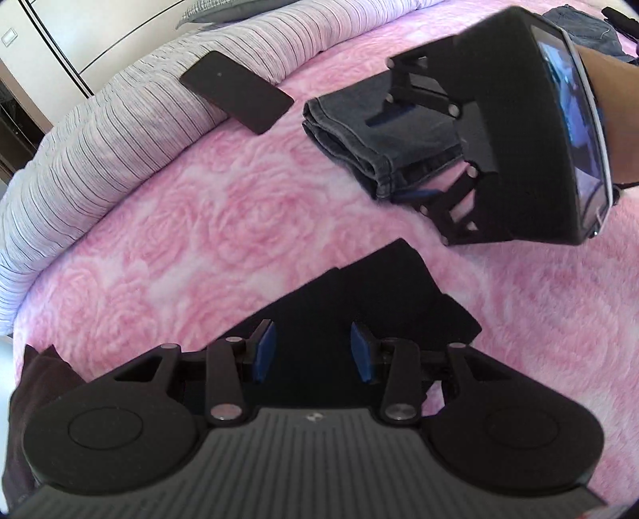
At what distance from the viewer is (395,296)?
20.0 cm

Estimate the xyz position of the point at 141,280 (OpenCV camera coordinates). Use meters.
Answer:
(-0.214, 0.023, 0.311)

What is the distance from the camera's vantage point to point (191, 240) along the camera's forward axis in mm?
314

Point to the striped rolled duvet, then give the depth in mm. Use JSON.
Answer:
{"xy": [99, 151], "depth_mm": 329}

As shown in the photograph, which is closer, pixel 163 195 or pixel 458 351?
pixel 458 351

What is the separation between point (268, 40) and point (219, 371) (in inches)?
19.01

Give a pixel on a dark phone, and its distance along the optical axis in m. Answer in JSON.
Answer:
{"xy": [235, 91], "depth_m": 0.354}

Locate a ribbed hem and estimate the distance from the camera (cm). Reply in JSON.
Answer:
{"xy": [379, 291], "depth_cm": 20.5}

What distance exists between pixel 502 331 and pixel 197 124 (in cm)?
44.6

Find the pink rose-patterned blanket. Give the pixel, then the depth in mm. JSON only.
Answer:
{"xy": [199, 223], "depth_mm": 323}

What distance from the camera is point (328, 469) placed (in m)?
0.044

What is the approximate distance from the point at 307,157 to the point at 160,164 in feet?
0.801

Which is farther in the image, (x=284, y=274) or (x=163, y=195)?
(x=163, y=195)

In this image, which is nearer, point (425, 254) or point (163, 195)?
point (425, 254)

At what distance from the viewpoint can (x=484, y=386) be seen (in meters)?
0.065

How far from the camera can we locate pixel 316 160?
31.6cm

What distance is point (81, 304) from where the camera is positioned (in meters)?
0.335

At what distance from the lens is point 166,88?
338 mm

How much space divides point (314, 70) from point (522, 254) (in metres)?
0.433

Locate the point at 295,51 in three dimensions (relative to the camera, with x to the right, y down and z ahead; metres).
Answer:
(-0.040, -0.351, 0.404)

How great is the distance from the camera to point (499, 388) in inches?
2.44

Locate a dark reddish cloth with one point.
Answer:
(36, 383)
